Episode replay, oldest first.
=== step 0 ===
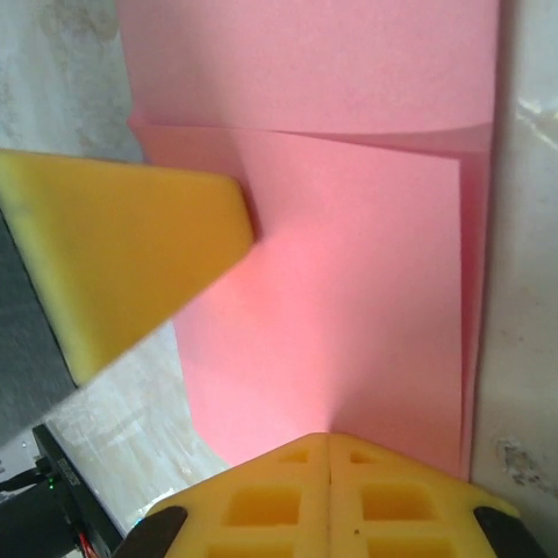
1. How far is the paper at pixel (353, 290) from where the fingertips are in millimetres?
39 mm
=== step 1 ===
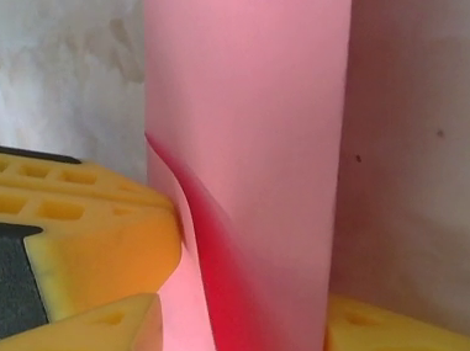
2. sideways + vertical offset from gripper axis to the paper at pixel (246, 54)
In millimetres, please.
2 mm to the right; 43 mm up
